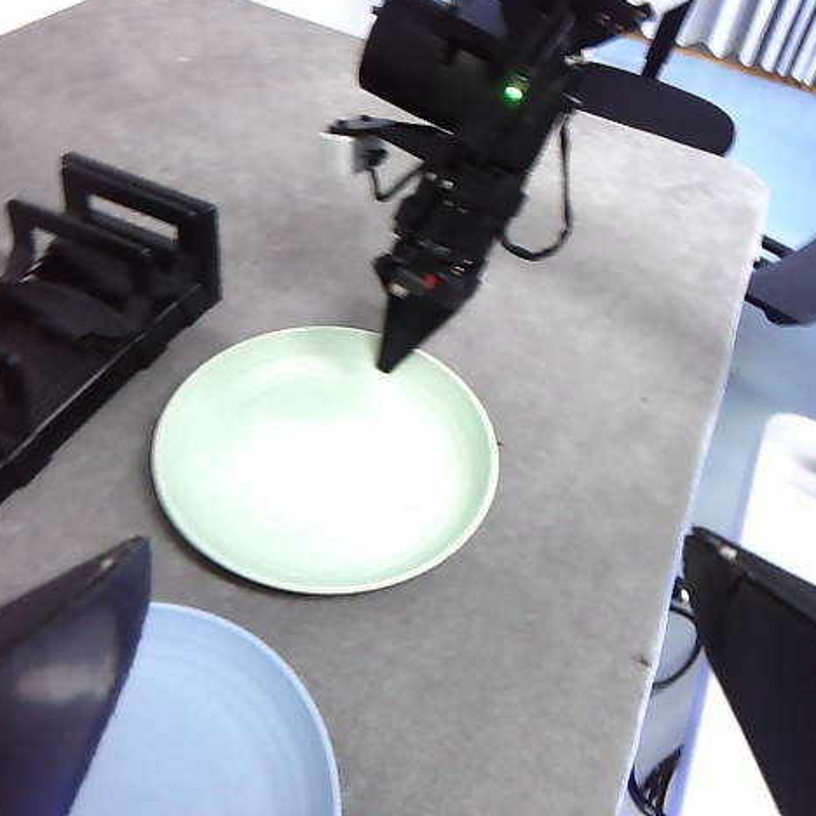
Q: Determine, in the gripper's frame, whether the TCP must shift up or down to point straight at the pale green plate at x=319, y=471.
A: Move the gripper down.
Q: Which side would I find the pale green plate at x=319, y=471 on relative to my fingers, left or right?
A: Hmm, left.
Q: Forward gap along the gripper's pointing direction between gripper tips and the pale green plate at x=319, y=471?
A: It's 323 mm.
